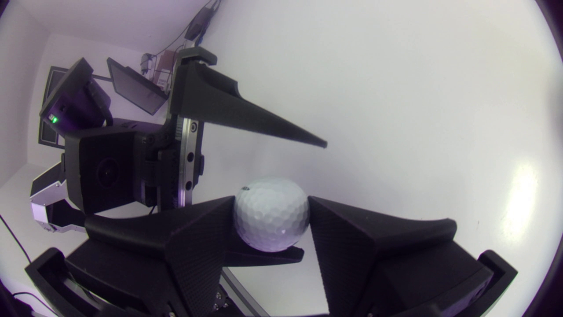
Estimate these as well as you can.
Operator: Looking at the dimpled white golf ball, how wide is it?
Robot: 0.046 metres.
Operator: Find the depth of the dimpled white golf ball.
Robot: 0.111 metres.
